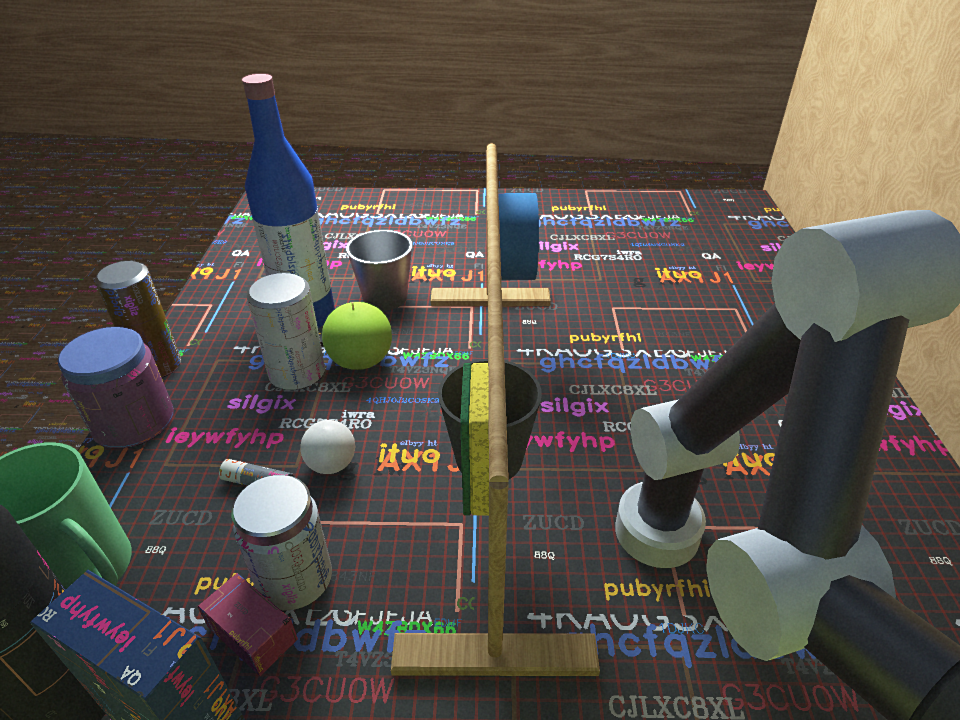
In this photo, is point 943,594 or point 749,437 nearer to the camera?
point 943,594

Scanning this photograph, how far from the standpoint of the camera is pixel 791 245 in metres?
0.331

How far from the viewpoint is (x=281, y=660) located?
20.82 inches

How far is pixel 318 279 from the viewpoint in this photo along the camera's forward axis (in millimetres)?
828

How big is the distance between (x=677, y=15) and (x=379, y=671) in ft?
9.429

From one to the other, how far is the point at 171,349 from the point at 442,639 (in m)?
0.477

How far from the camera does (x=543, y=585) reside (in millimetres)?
579

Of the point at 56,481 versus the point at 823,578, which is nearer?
the point at 823,578

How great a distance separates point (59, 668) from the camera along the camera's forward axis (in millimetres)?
446

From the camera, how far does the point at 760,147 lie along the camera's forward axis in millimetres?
3010

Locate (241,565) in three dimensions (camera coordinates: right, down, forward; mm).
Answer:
(-212, 183, 595)

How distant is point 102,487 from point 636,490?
520mm

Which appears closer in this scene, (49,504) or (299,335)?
(49,504)

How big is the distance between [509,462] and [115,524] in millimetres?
346

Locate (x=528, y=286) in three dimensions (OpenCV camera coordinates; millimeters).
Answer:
(68, -103, 937)

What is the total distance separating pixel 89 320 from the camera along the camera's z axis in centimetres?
214.9

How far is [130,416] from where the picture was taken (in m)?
0.677
